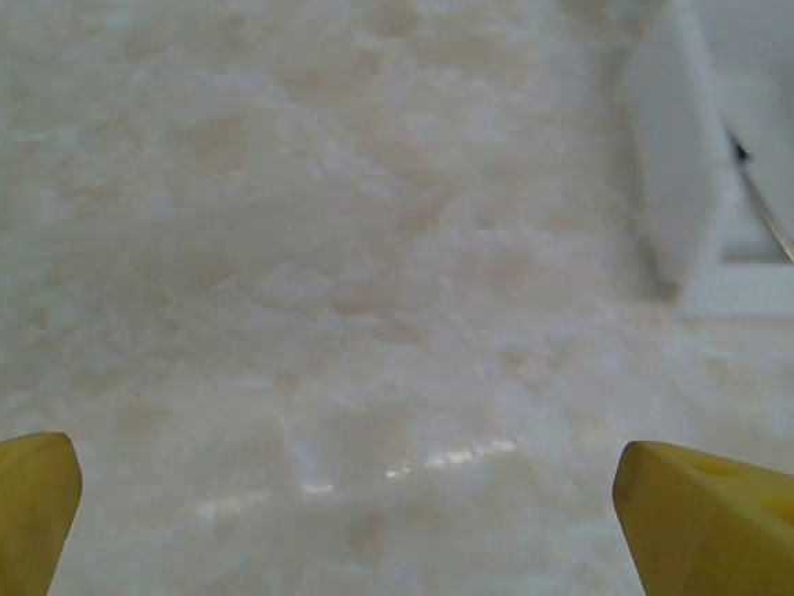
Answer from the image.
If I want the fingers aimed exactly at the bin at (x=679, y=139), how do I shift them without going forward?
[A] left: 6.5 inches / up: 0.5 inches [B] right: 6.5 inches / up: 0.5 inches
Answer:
[B] right: 6.5 inches / up: 0.5 inches
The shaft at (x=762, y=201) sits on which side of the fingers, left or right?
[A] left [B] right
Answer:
[B] right
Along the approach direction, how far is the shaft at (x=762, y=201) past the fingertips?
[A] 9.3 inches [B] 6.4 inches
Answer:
[A] 9.3 inches
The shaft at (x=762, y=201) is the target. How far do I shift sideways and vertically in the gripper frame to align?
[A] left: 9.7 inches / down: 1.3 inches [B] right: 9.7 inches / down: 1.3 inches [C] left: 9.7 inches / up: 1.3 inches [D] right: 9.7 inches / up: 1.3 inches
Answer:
[B] right: 9.7 inches / down: 1.3 inches
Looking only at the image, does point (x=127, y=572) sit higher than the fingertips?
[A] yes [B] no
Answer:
[B] no
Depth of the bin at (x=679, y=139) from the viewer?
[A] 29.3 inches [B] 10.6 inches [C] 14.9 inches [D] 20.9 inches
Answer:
[B] 10.6 inches
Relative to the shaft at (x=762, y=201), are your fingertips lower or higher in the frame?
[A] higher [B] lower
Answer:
[B] lower
